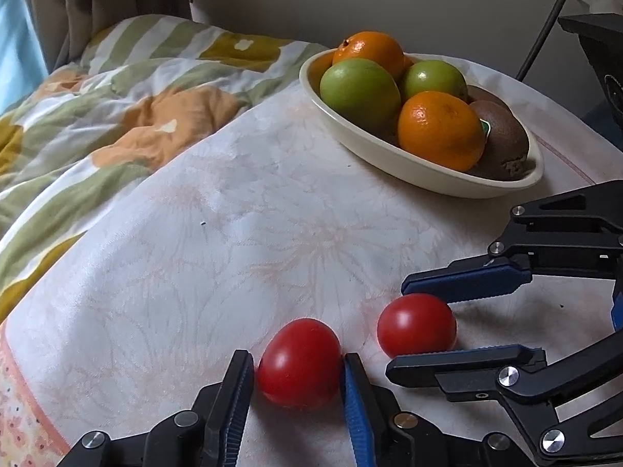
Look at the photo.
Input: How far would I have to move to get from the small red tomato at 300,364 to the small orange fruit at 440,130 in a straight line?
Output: ~14.7 cm.
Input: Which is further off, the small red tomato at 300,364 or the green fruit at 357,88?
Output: The green fruit.
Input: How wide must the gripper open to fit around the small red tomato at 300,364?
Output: ~2.8 cm.
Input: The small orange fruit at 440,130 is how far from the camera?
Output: ~15.1 cm.
